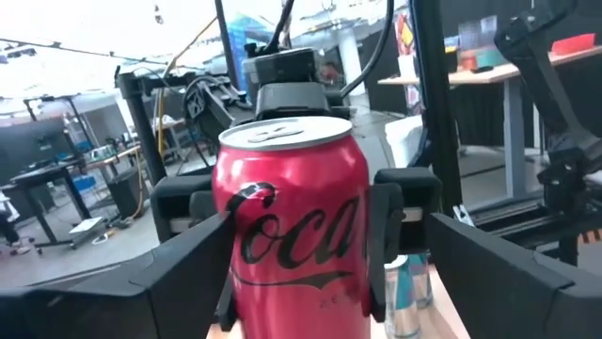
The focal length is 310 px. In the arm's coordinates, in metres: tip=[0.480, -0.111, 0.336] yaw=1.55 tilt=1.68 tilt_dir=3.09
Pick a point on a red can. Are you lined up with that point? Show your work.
Red can: pixel (292, 169)
Going straight down, the gripper lands at: (331, 225)
Offset right in the image ≈ -0.009 m
Offset up in the image ≈ -0.006 m, after correcting for the viewing angle (in raw pixels, the point is above the landing spot)
Image right, in the arm's axes = (cos(yaw), sin(yaw)) = (cos(1.55), sin(1.55)) = (0.021, 1.000)
Image up, in the arm's axes = (-sin(yaw), cos(yaw)) = (-1.000, 0.021)
Move = offset right * image right + offset up * image up = -0.009 * (0.021, 1.000) + (-0.006) * (-1.000, 0.021) = (0.006, -0.009) m
New position = tip + move = (0.480, -0.111) + (0.006, -0.009) = (0.486, -0.120) m
Length of the move = sqrt(0.006^2 + (-0.009)^2) = 0.011 m
Lined up (within 0.02 m)? 0.011 < 0.02, so yes
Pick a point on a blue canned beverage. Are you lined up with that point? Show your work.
Blue canned beverage: pixel (419, 262)
Going straight down, the gripper lands at: (331, 225)
Offset right in the image ≈ 0.118 m
Offset up in the image ≈ 0.325 m, after correcting for the viewing angle (in raw pixels, the point is below the landing spot)
Image right, in the arm's axes = (cos(yaw), sin(yaw)) = (cos(1.55), sin(1.55)) = (0.021, 1.000)
Image up, in the arm's axes = (-sin(yaw), cos(yaw)) = (-1.000, 0.021)
Move = offset right * image right + offset up * image up = 0.118 * (0.021, 1.000) + 0.325 * (-1.000, 0.021) = (-0.323, 0.125) m
New position = tip + move = (0.480, -0.111) + (-0.323, 0.125) = (0.157, 0.014) m
Length of the move = sqrt((-0.323)^2 + 0.125^2) = 0.346 m
Lined up (within 0.02 m)? 0.346 >= 0.02, so no
